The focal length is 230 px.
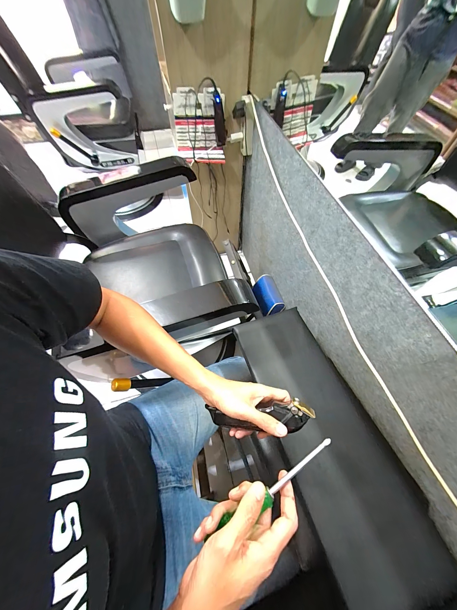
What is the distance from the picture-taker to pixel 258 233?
1.180 meters

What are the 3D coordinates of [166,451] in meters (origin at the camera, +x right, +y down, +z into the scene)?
(-0.142, 0.333, 0.513)

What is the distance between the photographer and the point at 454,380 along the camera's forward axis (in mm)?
390

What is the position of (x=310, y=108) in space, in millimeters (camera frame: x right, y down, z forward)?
(344, -830, 955)

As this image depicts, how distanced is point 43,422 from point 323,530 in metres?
0.489

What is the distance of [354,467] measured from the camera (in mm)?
443

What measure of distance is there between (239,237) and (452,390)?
4.309 ft

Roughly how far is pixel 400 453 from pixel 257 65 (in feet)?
3.982

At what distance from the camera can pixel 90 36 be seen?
61.84 inches

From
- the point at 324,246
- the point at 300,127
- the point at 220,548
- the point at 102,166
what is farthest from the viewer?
the point at 102,166

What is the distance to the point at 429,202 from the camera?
3.140ft

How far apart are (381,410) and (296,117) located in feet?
3.774

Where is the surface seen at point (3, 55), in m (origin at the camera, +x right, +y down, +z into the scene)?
(-1.122, -1.244, 1.130)

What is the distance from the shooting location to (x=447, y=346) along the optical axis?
390 mm

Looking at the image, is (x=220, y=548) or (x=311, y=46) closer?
(x=220, y=548)

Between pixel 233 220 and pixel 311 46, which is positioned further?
pixel 233 220

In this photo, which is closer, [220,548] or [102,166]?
[220,548]

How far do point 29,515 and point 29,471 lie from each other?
30mm

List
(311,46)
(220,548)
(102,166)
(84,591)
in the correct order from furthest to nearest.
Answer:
(102,166), (311,46), (220,548), (84,591)

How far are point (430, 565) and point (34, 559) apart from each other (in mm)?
592

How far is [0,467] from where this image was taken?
0.163 meters

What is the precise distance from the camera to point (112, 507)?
0.858ft

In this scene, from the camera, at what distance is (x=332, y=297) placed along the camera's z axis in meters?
0.678
